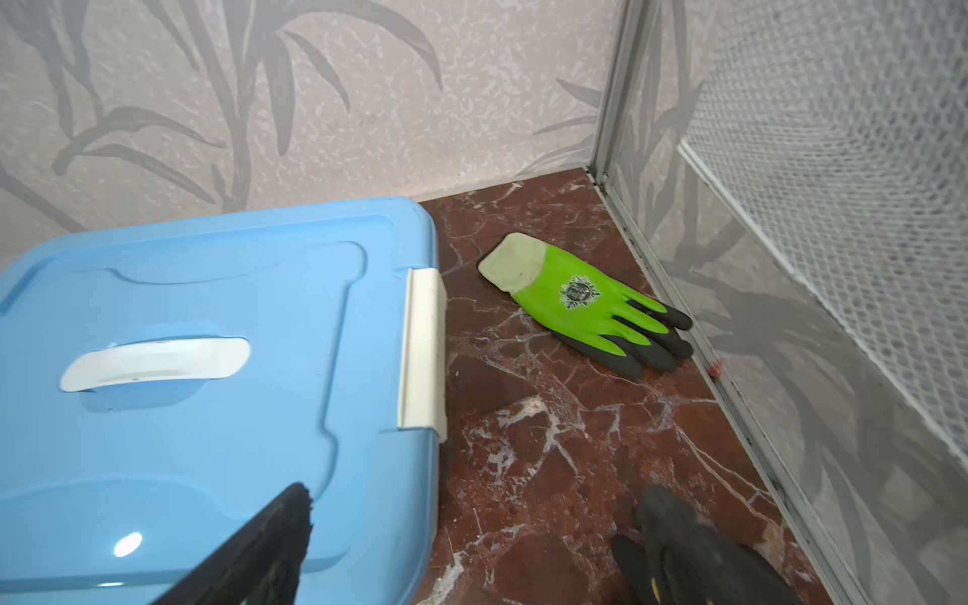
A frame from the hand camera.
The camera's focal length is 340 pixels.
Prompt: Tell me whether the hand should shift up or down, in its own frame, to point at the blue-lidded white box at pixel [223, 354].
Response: Down.

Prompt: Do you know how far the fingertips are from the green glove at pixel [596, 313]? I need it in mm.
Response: 314 millimetres.

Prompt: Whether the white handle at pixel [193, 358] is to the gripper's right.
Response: No.

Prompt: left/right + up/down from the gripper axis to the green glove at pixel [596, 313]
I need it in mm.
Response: Right 141 millimetres, down 89 millimetres.

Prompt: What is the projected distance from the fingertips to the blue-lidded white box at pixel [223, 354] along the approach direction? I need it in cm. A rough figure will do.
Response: 11 centimetres.

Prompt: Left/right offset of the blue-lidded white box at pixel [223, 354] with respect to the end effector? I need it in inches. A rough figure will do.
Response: Left 6 inches.

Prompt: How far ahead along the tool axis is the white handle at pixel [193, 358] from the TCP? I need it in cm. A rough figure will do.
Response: 11 centimetres.

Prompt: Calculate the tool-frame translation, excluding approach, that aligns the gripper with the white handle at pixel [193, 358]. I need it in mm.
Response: Left 161 millimetres, down 29 millimetres.

